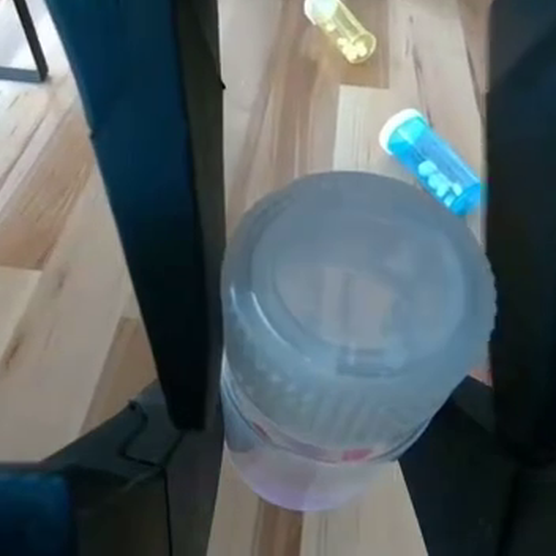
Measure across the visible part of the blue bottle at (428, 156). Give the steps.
Physical span ~ 6.7 cm
Edge pixels: (390, 118), (476, 204)
Apparent span = sqrt((476 - 390)**2 + (204 - 118)**2) = 122 px
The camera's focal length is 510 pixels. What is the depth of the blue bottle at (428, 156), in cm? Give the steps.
Depth = focal length * physical span / apparent span = 510 * 6.7 / 122 = 28.0 cm
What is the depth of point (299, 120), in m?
0.32
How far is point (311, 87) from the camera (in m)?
0.34
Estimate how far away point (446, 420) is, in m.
0.08
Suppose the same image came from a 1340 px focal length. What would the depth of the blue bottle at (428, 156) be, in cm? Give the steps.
Depth = focal length * physical span / apparent span = 1340 * 6.7 / 122 = 73.6 cm
